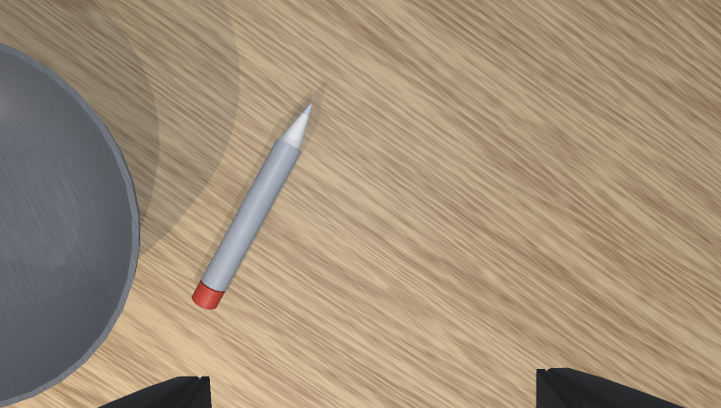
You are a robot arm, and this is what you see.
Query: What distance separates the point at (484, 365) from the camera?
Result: ~0.268 metres
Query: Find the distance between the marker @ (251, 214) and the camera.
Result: ~0.243 metres
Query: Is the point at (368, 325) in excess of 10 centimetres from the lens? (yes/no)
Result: Yes
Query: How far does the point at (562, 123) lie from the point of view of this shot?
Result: ~0.256 metres
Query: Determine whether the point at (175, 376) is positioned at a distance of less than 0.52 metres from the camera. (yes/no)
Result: Yes
